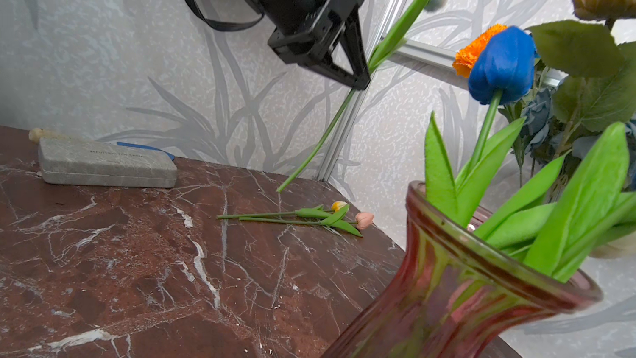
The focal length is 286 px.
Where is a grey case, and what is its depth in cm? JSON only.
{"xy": [107, 167], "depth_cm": 40.1}
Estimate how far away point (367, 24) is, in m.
0.752
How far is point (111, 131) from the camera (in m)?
0.577
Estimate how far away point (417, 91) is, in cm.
71.9
